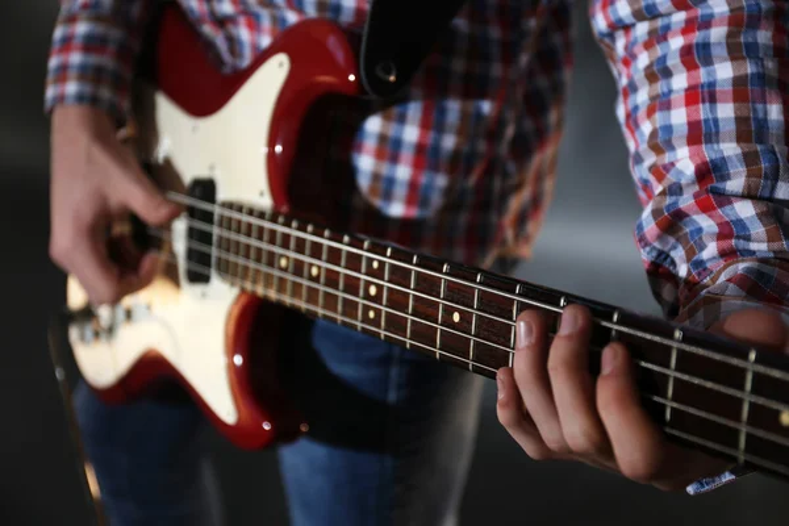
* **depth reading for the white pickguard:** 83.6cm
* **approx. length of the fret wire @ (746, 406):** 5.4cm
